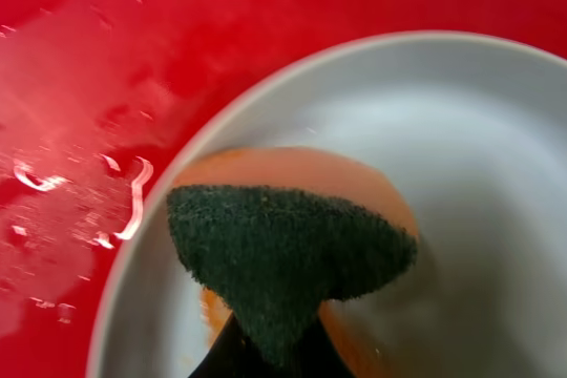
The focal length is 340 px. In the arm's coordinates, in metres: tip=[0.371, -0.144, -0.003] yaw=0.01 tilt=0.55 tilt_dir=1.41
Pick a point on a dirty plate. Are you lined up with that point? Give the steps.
Dirty plate: at (475, 116)
Spot straight below the gripper: (272, 310)
Error right in the picture ~ 0.064 m
Error up in the picture ~ 0.058 m
Picture right, in the arm's axes = (cos(yaw), sin(yaw)) = (cos(0.01), sin(0.01)) = (1.000, 0.010)
Picture up, in the arm's axes = (-sin(yaw), cos(yaw)) = (-0.010, 1.000)
Move = error right * picture right + error up * picture up = 0.064 * (1.000, 0.010) + 0.058 * (-0.010, 1.000) = (0.063, 0.059) m
Goal = tip + move = (0.371, -0.144) + (0.063, 0.059) = (0.434, -0.085) m
Length of the move = sqrt(0.063**2 + 0.059**2) = 0.086 m
Lined up (within 0.02 m)? 0.086 >= 0.02, so no
